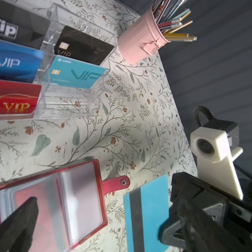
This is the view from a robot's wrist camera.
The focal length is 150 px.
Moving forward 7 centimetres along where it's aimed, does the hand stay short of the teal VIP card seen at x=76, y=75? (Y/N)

Y.

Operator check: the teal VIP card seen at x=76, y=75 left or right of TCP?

Left.

